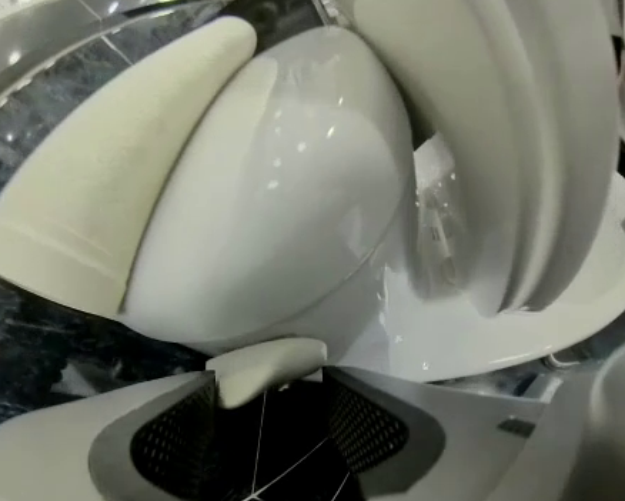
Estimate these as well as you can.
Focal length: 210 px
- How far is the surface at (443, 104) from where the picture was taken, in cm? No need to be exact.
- About 12 cm.
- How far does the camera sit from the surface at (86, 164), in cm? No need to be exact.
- About 6 cm.
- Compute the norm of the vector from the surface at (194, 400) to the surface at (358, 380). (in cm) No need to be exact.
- About 6 cm.
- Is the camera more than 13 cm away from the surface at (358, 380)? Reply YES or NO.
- NO.
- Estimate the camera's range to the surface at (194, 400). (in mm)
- About 63 mm.
